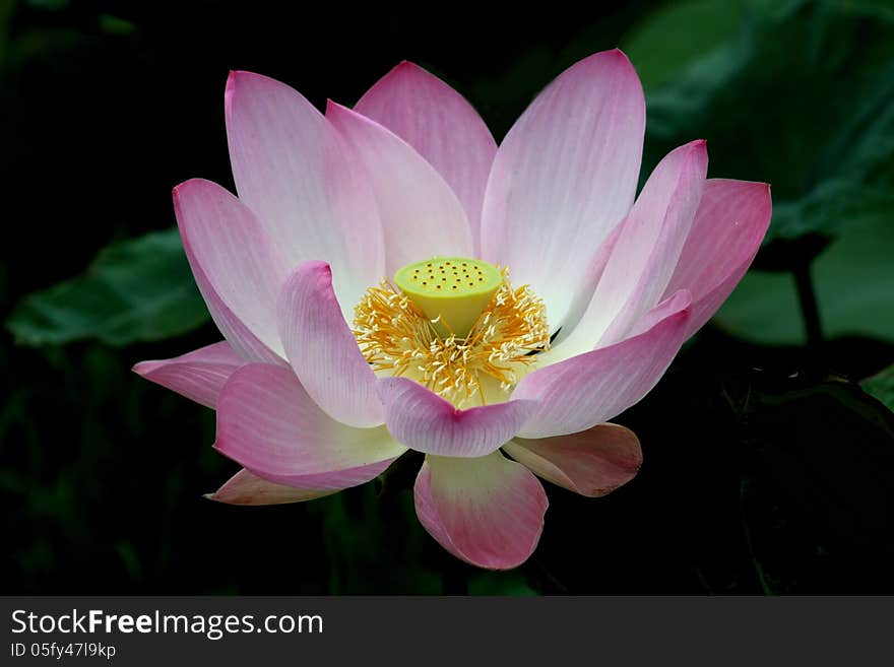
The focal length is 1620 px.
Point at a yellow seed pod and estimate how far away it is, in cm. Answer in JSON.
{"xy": [450, 290], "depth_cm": 50.3}
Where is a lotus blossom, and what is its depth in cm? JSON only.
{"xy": [450, 293], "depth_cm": 50.2}
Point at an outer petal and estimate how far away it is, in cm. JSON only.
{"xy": [565, 178], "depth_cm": 52.2}
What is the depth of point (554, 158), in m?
0.522
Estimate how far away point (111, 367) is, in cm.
67.5
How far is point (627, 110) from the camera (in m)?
0.502
